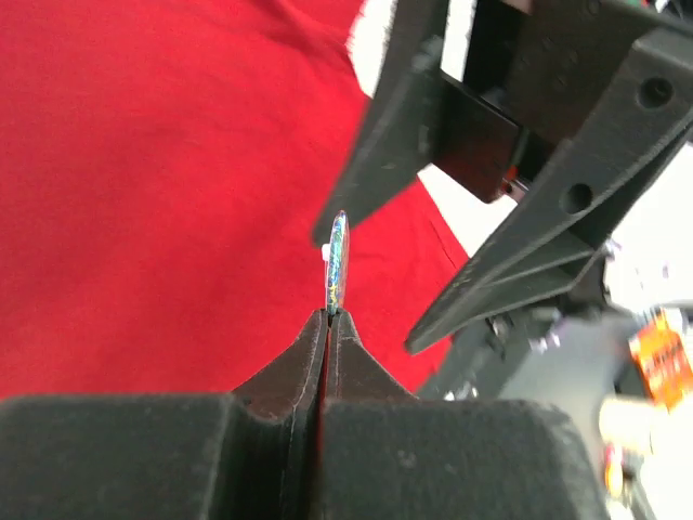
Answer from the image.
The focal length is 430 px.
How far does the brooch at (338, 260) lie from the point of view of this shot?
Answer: 138 mm
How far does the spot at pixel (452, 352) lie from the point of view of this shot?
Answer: 553 mm
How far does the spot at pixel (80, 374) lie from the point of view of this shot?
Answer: 314 mm
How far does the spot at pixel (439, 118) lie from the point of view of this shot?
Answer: 189 mm
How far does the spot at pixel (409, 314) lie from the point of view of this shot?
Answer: 507 mm
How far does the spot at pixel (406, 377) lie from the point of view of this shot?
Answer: 502 mm
